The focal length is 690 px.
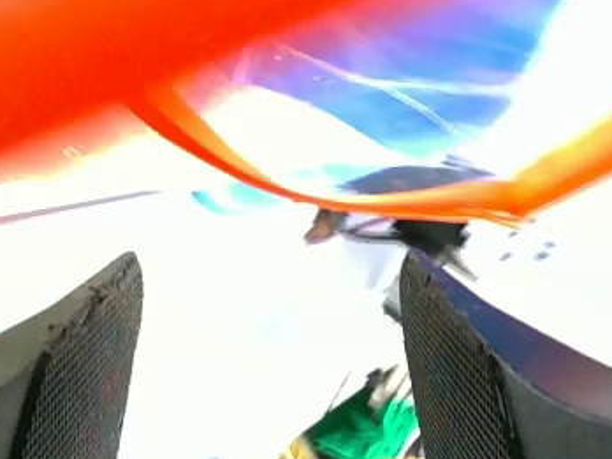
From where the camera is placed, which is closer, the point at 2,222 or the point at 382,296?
the point at 2,222

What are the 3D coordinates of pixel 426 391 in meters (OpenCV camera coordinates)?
(0.021, 0.029, 0.127)

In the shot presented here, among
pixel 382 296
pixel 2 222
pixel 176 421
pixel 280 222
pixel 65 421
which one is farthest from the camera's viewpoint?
pixel 382 296

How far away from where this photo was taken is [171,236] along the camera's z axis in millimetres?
477

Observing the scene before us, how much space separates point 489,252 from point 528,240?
0.030 meters

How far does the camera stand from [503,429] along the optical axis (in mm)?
85

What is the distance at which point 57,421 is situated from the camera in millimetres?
92

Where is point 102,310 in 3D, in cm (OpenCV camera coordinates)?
(-3.4, 1.3, 11.4)

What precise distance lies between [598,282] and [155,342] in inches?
13.21

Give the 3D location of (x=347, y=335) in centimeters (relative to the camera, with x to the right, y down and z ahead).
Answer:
(5.6, 14.8, 99.6)

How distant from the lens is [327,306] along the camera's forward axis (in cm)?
85.0

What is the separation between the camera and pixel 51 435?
0.295ft

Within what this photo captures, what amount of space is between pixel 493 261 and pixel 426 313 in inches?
16.54

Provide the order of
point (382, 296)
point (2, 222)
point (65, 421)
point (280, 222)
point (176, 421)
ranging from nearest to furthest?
point (65, 421) < point (2, 222) < point (280, 222) < point (176, 421) < point (382, 296)

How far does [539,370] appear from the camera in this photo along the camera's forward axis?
86 mm

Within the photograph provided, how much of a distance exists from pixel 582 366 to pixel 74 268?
1.220 ft

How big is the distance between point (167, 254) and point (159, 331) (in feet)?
0.296

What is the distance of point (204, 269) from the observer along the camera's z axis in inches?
21.46

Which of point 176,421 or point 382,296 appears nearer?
point 176,421

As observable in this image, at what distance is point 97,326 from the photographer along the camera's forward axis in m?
0.110

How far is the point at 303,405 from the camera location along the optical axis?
1.056 metres

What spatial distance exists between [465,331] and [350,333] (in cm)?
91.5
